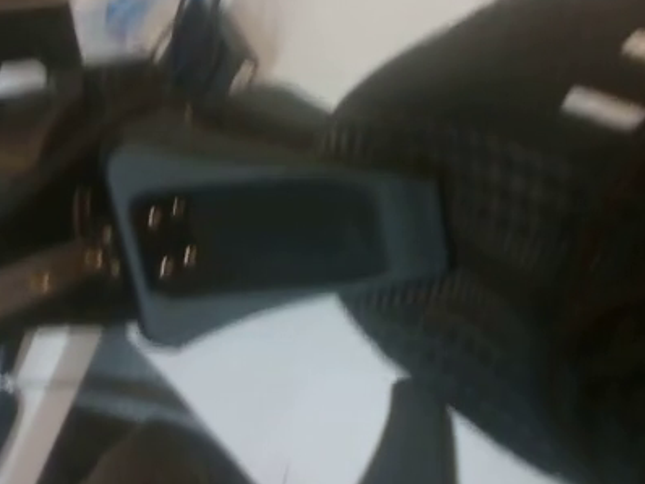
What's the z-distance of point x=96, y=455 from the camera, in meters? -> 1.254 meters
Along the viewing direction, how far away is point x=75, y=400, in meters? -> 1.137 meters
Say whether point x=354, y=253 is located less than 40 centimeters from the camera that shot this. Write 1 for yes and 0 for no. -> 1
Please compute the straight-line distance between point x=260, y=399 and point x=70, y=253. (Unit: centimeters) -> 52.8 centimeters
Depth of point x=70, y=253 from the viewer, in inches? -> 8.7 inches
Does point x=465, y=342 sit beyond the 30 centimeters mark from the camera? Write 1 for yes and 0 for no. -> 0
